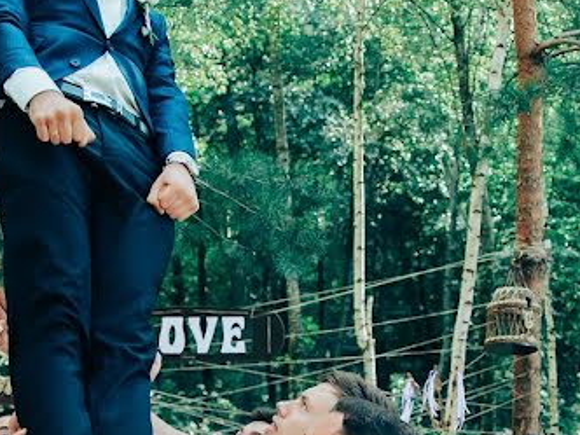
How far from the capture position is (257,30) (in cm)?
1877

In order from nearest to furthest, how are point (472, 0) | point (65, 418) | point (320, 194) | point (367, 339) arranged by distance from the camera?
point (65, 418) → point (320, 194) → point (367, 339) → point (472, 0)

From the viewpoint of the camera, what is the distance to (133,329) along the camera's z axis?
2257 millimetres

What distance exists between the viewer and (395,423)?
2.39 meters

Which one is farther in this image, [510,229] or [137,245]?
[510,229]

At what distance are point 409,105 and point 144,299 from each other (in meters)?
18.0

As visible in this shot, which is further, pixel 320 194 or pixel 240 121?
pixel 240 121

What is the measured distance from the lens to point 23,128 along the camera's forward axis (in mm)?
2201

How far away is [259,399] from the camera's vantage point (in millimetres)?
20016

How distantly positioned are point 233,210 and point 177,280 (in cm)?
1591

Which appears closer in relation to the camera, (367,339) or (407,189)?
(367,339)

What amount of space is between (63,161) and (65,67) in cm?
22

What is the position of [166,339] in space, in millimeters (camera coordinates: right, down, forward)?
(-644, 638, 6530)

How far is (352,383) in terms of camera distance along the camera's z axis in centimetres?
259

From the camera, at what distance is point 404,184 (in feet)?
68.5

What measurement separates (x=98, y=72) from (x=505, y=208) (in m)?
20.2

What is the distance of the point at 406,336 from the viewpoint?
896 inches

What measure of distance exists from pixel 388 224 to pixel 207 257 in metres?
3.56

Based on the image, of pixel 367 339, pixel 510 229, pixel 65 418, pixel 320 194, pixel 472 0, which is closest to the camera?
pixel 65 418

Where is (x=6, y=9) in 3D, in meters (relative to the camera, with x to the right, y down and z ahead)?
(-0.51, -0.37, 2.25)

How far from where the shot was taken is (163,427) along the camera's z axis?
2.90m

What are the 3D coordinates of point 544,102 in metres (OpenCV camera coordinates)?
(1.52, -0.68, 7.76)

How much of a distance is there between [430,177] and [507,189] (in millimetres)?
1781
